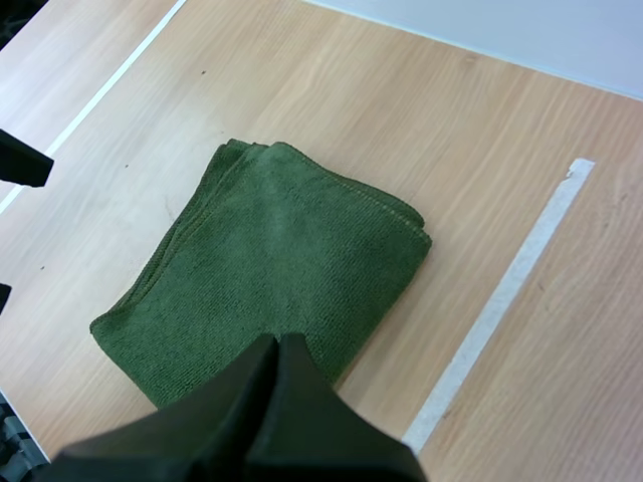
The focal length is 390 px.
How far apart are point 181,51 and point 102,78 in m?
0.098

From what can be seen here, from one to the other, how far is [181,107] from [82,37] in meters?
0.213

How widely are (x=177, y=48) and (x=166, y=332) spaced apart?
312 mm

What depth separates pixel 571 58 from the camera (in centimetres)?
27.9

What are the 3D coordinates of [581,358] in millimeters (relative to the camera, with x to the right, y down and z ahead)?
(146, 66, 221)

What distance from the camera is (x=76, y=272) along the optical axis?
0.340m

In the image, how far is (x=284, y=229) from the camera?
266mm

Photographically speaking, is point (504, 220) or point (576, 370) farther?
point (504, 220)

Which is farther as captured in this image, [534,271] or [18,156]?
[534,271]

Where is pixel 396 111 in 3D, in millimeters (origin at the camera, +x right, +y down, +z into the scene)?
(57, -107, 313)

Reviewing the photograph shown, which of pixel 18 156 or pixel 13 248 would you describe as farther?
pixel 13 248

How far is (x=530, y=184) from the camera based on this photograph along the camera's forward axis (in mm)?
264

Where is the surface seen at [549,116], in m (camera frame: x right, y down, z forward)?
(0.160, -0.092, 0.277)

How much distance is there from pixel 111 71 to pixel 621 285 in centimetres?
50.9

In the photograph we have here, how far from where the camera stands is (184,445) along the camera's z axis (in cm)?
5.3

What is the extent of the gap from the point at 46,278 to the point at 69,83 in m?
0.239

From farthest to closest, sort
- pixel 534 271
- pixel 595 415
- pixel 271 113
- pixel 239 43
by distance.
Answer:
1. pixel 239 43
2. pixel 271 113
3. pixel 534 271
4. pixel 595 415

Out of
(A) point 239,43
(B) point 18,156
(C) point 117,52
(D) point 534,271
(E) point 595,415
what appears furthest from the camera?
(C) point 117,52

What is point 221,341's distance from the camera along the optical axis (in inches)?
9.81

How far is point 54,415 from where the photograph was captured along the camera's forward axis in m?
0.297

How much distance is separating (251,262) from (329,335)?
7.7cm

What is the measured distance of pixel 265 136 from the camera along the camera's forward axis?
0.339 metres

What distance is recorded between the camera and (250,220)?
11.01 inches
